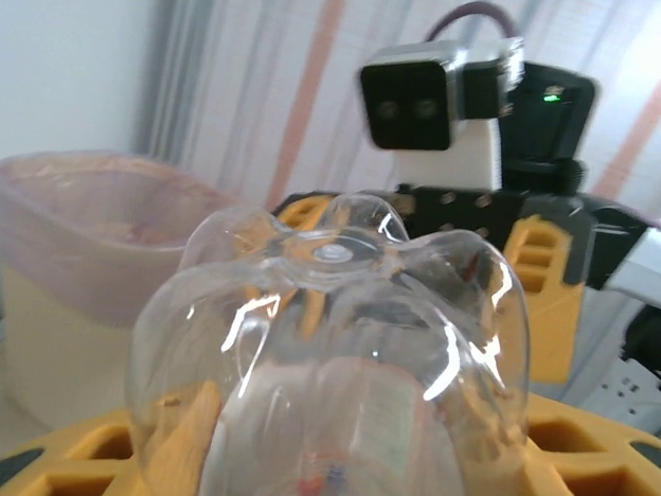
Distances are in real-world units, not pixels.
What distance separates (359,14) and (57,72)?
48.7 cm

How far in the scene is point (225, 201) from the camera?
2.033 ft

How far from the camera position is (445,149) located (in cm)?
18.6

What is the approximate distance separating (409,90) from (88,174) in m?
0.490

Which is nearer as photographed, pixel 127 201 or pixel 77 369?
pixel 77 369

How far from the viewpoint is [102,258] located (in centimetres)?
38.2

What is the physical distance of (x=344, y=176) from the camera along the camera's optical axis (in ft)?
2.511

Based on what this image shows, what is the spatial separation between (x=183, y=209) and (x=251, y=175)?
20.0cm

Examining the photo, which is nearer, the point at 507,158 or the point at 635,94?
the point at 507,158

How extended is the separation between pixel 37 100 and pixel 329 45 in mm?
469

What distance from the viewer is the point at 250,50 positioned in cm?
74.0

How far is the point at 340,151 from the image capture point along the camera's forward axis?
29.70 inches

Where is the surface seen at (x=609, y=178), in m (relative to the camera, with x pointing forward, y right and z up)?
(0.659, 0.447, 0.111)

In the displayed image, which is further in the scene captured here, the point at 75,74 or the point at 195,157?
the point at 195,157

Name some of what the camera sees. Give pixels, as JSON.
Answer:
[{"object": "clear bottle", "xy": [340, 312]}]

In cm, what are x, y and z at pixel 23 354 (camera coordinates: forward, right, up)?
(49.0, -37.1, -12.9)

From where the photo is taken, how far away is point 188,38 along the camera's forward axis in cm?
74.3

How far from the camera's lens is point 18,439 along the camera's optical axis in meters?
0.485
